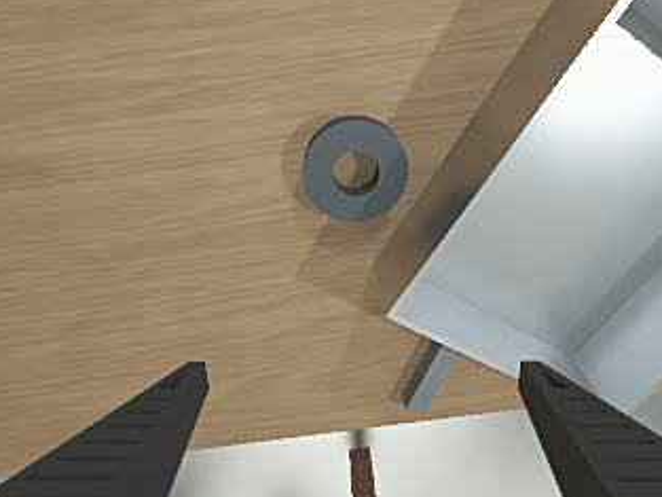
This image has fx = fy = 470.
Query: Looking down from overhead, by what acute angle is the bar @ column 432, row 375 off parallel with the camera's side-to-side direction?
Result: 70 deg
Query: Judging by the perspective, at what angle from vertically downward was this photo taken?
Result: 27 deg
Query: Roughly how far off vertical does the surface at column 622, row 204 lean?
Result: 90 deg
